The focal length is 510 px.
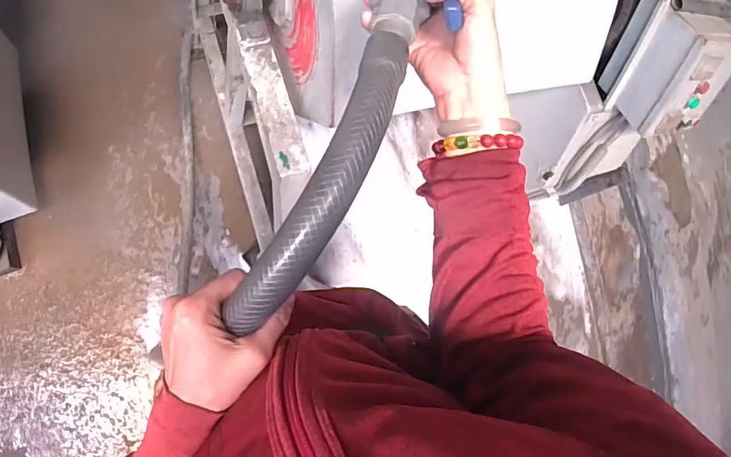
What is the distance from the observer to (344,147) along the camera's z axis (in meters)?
0.29

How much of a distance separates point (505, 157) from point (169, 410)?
0.29 meters

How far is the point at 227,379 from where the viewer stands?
0.29 m

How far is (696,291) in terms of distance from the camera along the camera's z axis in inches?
64.40

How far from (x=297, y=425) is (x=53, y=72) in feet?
4.96

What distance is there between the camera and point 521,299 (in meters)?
0.34

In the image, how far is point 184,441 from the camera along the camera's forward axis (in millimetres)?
292

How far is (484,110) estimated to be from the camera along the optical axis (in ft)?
1.14

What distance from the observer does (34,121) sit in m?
1.24

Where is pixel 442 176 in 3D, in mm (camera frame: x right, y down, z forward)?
(57, -38, 367)

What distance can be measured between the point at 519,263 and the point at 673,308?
70.06 inches

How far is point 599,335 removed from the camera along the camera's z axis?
158.5 centimetres

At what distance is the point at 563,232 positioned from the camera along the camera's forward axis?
159.0 centimetres

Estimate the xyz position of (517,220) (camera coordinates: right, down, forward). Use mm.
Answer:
(107, -7, 345)

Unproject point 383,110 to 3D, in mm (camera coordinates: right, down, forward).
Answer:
(12, -71, 300)

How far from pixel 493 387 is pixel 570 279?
1.43 m
